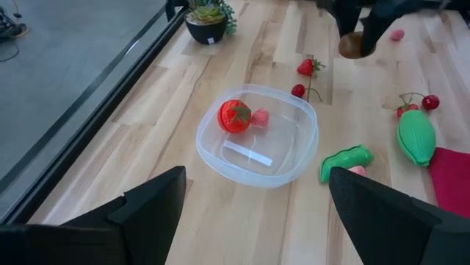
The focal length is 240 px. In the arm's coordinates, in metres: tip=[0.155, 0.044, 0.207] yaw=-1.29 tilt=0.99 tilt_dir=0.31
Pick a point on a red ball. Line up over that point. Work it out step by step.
Red ball: at (235, 115)
Spot straight below the gripper: (256, 260)
Offset right in the image ≈ -0.024 m
Offset up in the image ≈ 0.196 m
Image right, in the arm's axes = (cos(yaw), sin(yaw)) = (cos(-1.29), sin(-1.29)) = (0.277, -0.961)
Image up, in the arm's axes = (-sin(yaw), cos(yaw)) = (0.961, 0.277)
Move = offset right × image right + offset up × image up = -0.024 × (0.277, -0.961) + 0.196 × (0.961, 0.277) = (0.182, 0.077) m
Target = tip + move = (0.155, 0.044) + (0.182, 0.077) = (0.337, 0.121) m
Length of the move = √(0.182² + 0.077²) = 0.198 m
Lined up to begin with (within 0.02 m)? 0.198 ≥ 0.02, so no
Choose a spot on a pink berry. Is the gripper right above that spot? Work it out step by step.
Pink berry: at (261, 116)
Spot straight below the gripper: (256, 260)
Offset right in the image ≈ 0.018 m
Offset up in the image ≈ 0.211 m
Image right, in the arm's axes = (cos(yaw), sin(yaw)) = (cos(-1.29), sin(-1.29)) = (0.277, -0.961)
Image up, in the arm's axes = (-sin(yaw), cos(yaw)) = (0.961, 0.277)
Move = offset right × image right + offset up × image up = 0.018 × (0.277, -0.961) + 0.211 × (0.961, 0.277) = (0.208, 0.041) m
Target = tip + move = (0.155, 0.044) + (0.208, 0.041) = (0.363, 0.085) m
Length of the move = √(0.208² + 0.041²) = 0.212 m
Lined up (within 0.02 m)? 0.212 ≥ 0.02, so no
